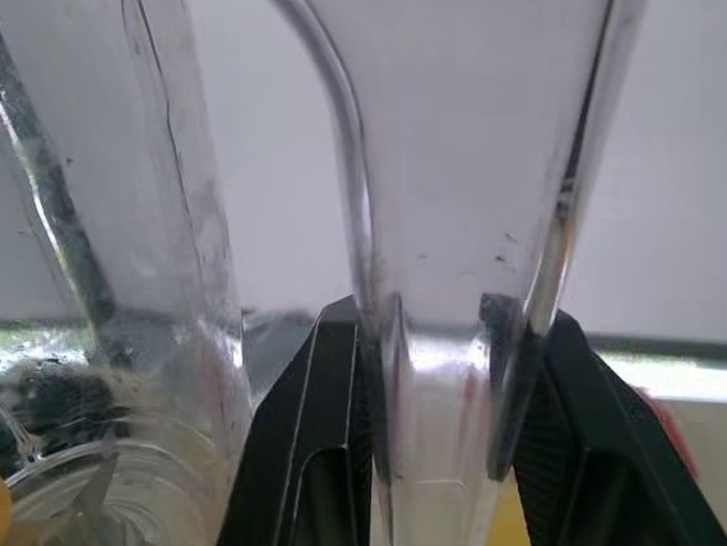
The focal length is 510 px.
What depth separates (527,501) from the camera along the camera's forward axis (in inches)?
2.99

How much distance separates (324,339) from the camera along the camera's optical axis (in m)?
0.07

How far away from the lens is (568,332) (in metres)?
0.07

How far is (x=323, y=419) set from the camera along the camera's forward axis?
0.06m

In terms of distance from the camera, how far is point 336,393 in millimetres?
65

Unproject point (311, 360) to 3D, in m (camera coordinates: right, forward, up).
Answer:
(-0.007, 0.070, -0.012)

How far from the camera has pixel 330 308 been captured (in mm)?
80

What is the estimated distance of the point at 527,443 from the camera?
0.07 metres

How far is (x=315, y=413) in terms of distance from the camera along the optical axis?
0.205ft

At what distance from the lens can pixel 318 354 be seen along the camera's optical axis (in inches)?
2.79
